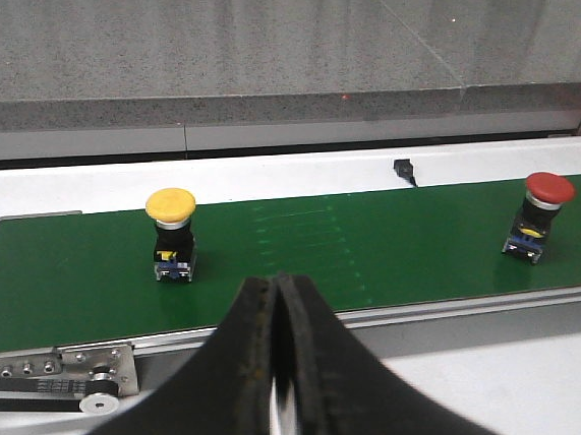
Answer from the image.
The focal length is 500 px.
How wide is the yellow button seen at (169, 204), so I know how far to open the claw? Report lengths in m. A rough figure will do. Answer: roughly 0.04 meters
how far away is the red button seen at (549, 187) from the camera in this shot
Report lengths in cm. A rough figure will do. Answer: roughly 41 centimeters
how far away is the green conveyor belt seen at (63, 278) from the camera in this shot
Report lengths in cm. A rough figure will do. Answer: roughly 42 centimeters
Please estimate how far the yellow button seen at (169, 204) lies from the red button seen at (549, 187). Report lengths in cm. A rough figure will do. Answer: roughly 31 centimeters
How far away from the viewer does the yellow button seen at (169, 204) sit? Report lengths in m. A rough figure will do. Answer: roughly 0.38 meters
